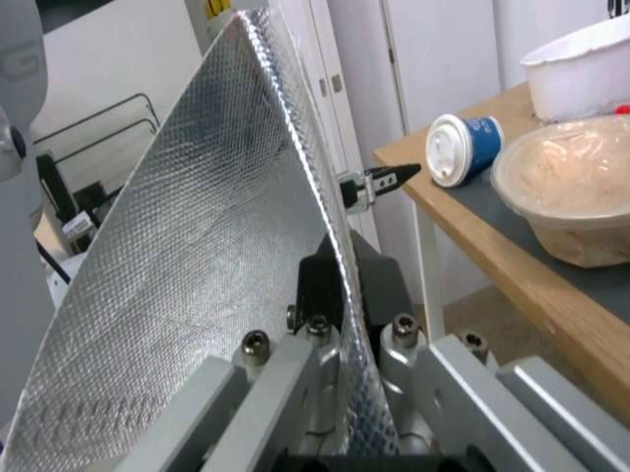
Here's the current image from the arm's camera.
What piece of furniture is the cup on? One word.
Table
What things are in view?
A silvery insulated sheet or bag, a gripper, a blue cup with a white lid, a lidded plastic bowl and a white tub on a table are in view.
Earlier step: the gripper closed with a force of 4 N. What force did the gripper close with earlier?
The gripper closed with a force of 4 N.
Is the food delivery bag at (197, 216) in excess of 40 cm from the lens? Return a boolean.
false
Estimate depth: point (616, 77).
~47.1 cm
Roughly how far is point (433, 324) from the food delivery bag at (197, 216) in the actual scene?
~93.1 cm
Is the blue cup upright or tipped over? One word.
Upright
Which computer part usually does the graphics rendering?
The GPU (graphics processor)
